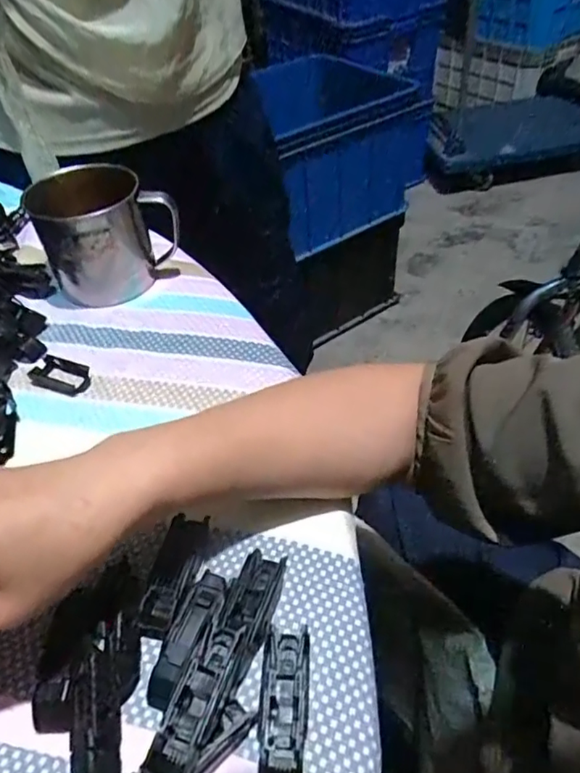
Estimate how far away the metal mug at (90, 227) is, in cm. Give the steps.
Opposite edges: (21, 207), (176, 207)
True size ≈ 13.4 cm
Size in the image = 176 - 21 = 155 px
Focal length ≈ 550 px
Distance from the camera = focal length × true size / size in the image = 550 × 13.4 / 155 = 47.5 cm
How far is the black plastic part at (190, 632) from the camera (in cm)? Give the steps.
Opposite edges: (218, 576), (148, 704)
True size ≈ 7.3 cm
Size in the image = √((218 - 148)² + (704 - 576)²) = 146 px
Distance from the camera = focal length × true size / size in the image = 550 × 7.3 / 146 = 27.5 cm
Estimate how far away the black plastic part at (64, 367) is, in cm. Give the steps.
Opposite edges: (33, 368), (89, 385)
True size ≈ 4.4 cm
Size in the image = √((89 - 33)² + (385 - 368)²) = 59 px
Distance from the camera = focal length × true size / size in the image = 550 × 4.4 / 59 = 41.0 cm
